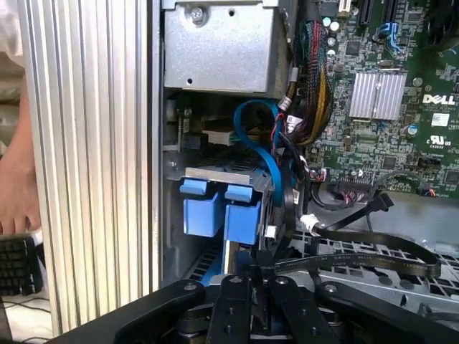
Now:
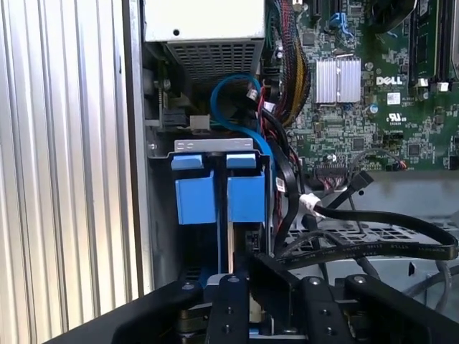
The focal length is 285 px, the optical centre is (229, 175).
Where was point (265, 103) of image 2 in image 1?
[291, 118]
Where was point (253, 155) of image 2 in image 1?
[250, 189]
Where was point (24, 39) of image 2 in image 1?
[93, 31]
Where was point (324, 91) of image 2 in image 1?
[360, 105]
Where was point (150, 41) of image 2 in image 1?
[168, 87]
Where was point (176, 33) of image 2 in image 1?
[190, 81]
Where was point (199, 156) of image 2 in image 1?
[205, 184]
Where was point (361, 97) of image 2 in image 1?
[401, 114]
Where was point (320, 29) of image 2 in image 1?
[368, 38]
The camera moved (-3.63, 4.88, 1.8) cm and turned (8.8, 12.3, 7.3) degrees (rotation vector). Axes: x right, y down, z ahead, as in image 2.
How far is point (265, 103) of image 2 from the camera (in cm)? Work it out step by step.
Match in image 1: (291, 118)
Lens distortion: small
Without the rotation = (291, 118) rotated by (-8.8, -12.3, -7.3) degrees = (224, 160)
Disparity in y = 160 - 103 = 57 px
Pixels from centre = 160 - 175 = -15 px
Depth = (focal length * move down - pixels from centre * move ahead) / disparity = (285 * 4.88 - (-15) * 1.8) / 57 = (1390.8 - (-27)) / 57 = 1417.8 / 57 = 24.9 cm
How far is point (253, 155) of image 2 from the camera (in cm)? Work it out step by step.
Match in image 1: (250, 189)
Lens distortion: small
Without the rotation = (250, 189) rotated by (-8.8, -12.3, -7.3) degrees = (193, 235)
Disparity in y = 235 - 155 = 80 px
Pixels from centre = 235 - 175 = 60 px
Depth = (focal length * move down - pixels from centre * move ahead) / disparity = (285 * 4.88 - 60 * 1.8) / 80 = (1390.8 - 108) / 80 = 1282.8 / 80 = 16.0 cm
